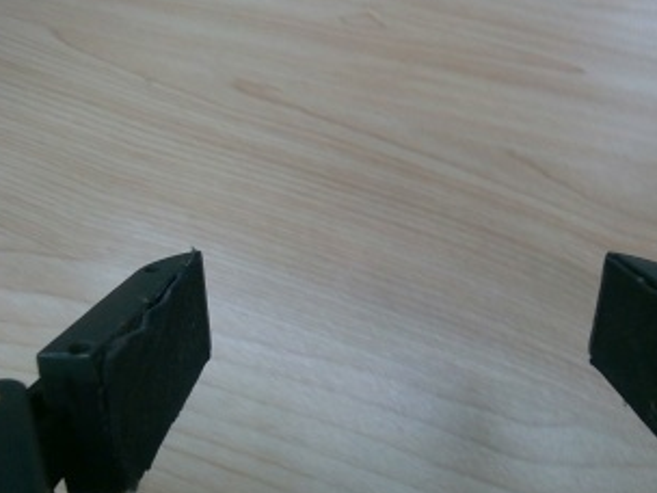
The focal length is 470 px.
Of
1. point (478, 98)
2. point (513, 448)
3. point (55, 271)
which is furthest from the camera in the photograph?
point (478, 98)

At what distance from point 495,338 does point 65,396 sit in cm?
12.0

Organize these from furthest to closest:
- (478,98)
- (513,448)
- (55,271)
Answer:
(478,98), (55,271), (513,448)

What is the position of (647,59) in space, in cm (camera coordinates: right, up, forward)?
(14.6, 8.6, 20.3)

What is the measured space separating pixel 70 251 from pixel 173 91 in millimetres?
78

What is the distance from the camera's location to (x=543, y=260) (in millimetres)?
158

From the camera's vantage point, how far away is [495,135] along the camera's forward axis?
18.4cm

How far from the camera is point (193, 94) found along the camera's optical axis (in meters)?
0.199

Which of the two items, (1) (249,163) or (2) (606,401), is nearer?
(2) (606,401)

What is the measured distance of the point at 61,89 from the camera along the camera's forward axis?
0.202m

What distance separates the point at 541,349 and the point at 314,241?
0.082 m

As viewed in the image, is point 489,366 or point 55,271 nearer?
point 489,366

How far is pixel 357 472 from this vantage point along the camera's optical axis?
0.426 ft

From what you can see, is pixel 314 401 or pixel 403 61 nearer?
pixel 314 401

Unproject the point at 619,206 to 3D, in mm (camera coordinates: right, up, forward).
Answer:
(108, 15, 167)

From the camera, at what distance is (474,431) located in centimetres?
13.3

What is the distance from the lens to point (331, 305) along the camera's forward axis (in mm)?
153

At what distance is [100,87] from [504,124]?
0.552 ft

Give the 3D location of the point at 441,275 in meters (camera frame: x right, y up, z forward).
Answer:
(0.038, -0.010, 0.156)

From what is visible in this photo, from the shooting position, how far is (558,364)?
14.1 centimetres

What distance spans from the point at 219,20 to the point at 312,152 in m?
0.090

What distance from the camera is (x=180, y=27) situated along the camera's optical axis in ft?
0.717

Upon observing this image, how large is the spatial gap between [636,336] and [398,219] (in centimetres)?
9.5
